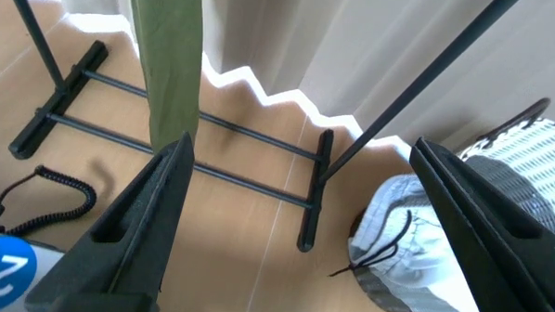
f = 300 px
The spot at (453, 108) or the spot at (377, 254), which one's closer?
the spot at (377, 254)
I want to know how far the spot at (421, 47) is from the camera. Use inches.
32.2 in
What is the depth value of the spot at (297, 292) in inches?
28.7 in
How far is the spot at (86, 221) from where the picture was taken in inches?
26.4 in
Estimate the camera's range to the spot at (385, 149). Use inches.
38.9 in
